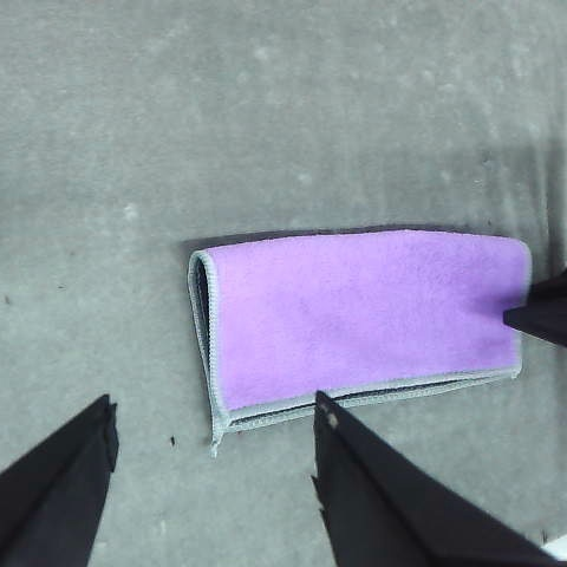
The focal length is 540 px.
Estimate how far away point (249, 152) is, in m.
0.36
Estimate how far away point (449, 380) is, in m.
0.41
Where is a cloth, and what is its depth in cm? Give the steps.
Position in the image: (365, 318)
Endpoints: (354, 234), (379, 400)
Apparent size = sqrt((379 - 354)**2 + (400 - 234)**2) = 168 px
Real size ~ 11.6 cm
Depth = focal length * real size / apparent size = 540 * 11.6 / 168 = 37.3 cm
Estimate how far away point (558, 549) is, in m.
0.44
